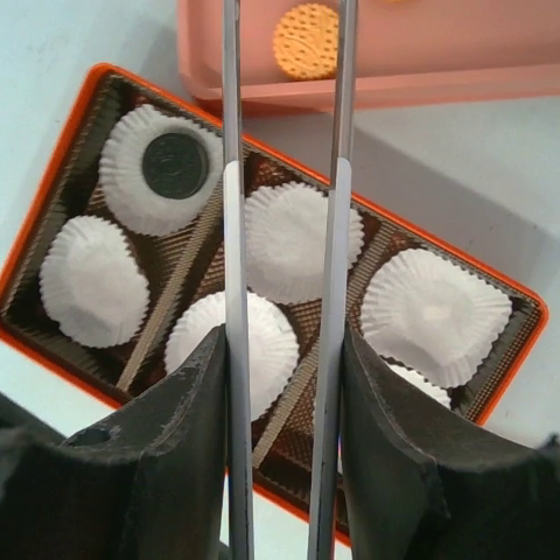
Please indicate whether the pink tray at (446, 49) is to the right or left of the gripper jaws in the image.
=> right
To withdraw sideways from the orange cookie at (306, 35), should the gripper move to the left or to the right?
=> left
